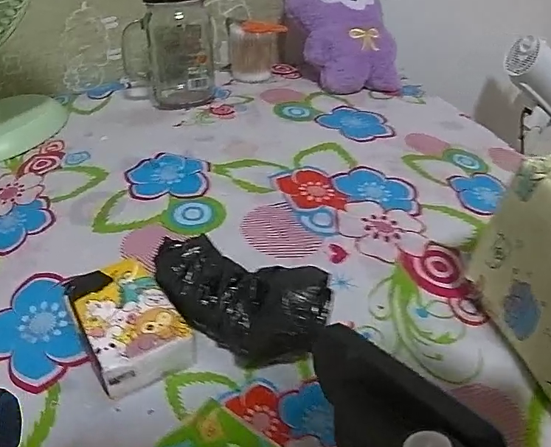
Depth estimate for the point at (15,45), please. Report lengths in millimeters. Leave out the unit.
504

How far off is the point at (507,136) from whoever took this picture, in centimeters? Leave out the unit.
95.3

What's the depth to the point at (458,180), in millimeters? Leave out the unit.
399

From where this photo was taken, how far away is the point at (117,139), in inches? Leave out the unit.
17.4

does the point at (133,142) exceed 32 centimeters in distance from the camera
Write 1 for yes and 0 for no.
1

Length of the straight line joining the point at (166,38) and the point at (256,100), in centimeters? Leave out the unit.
12.9

